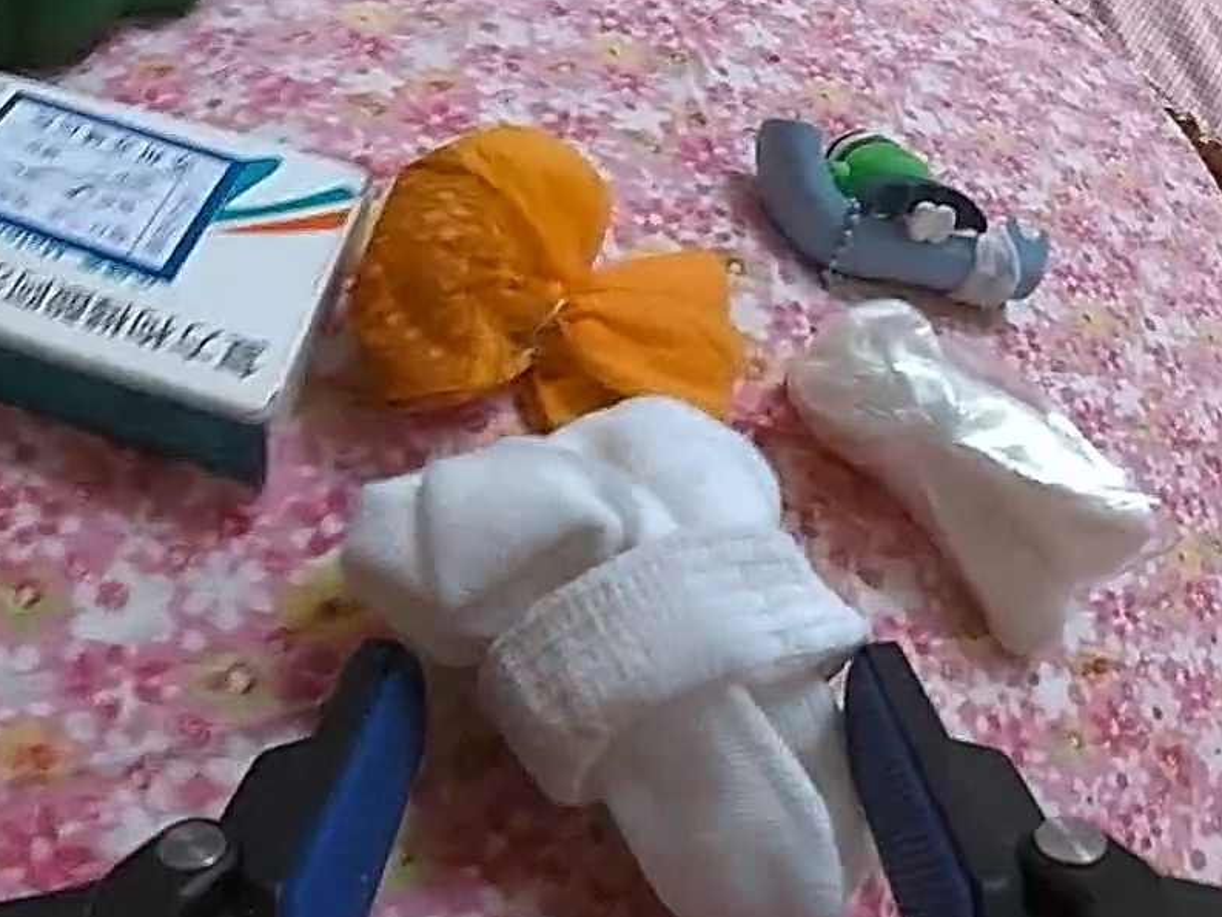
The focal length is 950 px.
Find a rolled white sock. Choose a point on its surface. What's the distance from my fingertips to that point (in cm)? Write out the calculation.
Where the fingertips would meet: at (645, 664), depth: about 13.1 cm
Rolled white sock: at (657, 634), depth: about 10.1 cm
Ahead = object depth - fingertip depth = 10.1 - 13.1 = -3.0 cm
Right of the fingertips: about 0.1 cm
Down from the fingertips: about -1.1 cm
Total distance = sqrt(ahead^2 + right^2 + down^2) = sqrt((-3.0)^2 + 0.1^2 + (-1.1)^2) = 3.2 cm
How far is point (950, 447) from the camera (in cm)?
14.8
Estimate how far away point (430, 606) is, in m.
0.109
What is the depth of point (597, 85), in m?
0.207
